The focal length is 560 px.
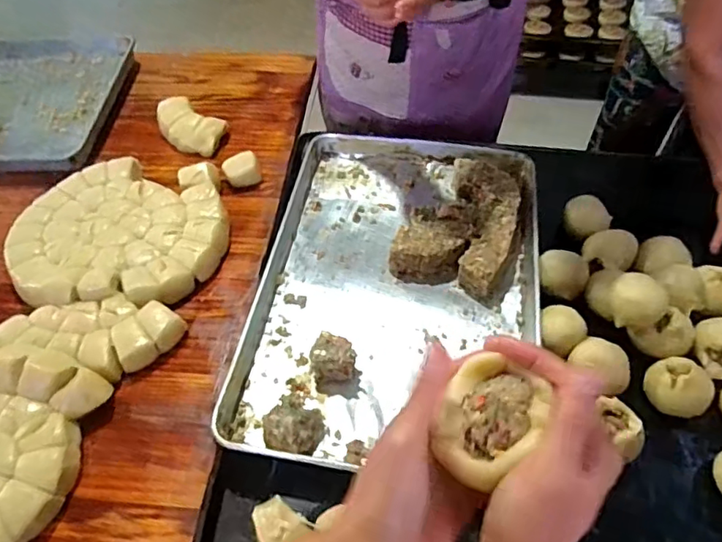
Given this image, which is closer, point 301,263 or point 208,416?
point 208,416

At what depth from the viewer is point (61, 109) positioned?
1165 mm

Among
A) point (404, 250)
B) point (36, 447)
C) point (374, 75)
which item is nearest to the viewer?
point (36, 447)

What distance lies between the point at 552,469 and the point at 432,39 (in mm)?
845

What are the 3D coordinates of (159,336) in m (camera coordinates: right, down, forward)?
(-0.272, 0.088, 0.761)

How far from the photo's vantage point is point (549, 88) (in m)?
2.268

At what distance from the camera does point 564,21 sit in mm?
2220

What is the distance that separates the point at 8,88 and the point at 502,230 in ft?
3.543

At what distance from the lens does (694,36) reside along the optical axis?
34.83 inches

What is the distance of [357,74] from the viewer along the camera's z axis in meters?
1.079

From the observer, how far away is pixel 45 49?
1.235 m

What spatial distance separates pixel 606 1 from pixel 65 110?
2.078 metres

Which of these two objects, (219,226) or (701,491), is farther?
(219,226)

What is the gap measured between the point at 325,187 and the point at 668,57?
28.47 inches

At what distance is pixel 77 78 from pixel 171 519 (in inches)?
39.13

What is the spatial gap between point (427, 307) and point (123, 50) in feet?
3.040

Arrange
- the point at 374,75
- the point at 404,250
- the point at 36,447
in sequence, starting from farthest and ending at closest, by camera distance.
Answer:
the point at 374,75, the point at 404,250, the point at 36,447

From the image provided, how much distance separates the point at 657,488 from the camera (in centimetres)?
68.6

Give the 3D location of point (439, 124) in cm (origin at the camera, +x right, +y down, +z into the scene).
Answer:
(15.9, -29.8, 114.4)

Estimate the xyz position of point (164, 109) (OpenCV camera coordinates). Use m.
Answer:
(-0.381, -0.313, 1.081)

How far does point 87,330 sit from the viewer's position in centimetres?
76.3

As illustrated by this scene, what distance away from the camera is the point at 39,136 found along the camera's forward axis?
1.092 m

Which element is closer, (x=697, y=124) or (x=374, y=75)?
(x=697, y=124)
